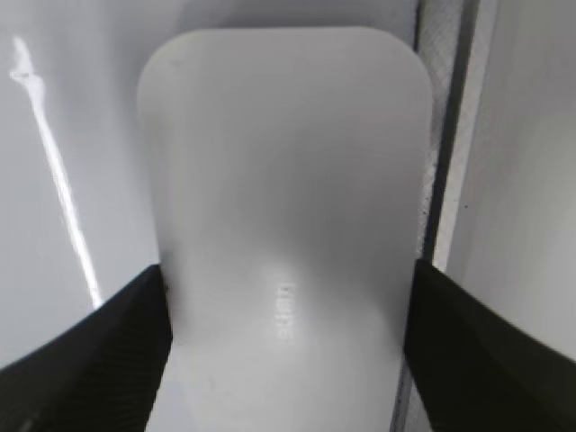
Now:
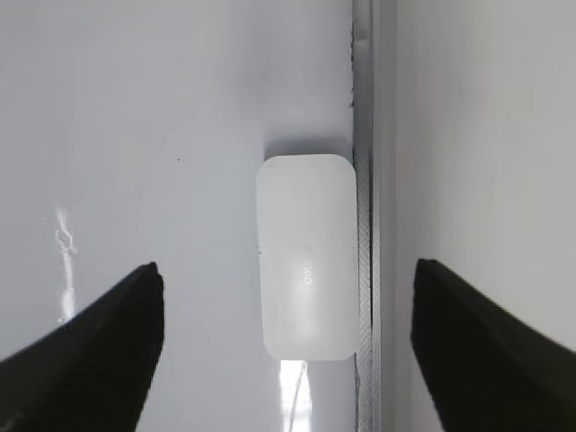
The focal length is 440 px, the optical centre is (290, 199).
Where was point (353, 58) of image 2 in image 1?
out of view
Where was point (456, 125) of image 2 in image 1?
out of view
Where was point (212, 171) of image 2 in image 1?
[57, 63]
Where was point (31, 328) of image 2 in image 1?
out of view
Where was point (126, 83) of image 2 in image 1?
out of view
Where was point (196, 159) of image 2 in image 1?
[11, 32]
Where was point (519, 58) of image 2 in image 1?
out of view
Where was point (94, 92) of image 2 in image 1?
out of view
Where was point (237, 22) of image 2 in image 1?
out of view
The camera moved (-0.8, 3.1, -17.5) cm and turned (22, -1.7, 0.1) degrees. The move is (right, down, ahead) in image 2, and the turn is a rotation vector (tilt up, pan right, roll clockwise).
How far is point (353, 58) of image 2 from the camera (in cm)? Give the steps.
Same point in image 1: out of view, so can't triangulate
Depth by eye ≈ 28.7 cm
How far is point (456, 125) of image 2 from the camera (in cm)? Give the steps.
Same point in image 1: out of view, so can't triangulate
Depth by eye ≈ 29.1 cm
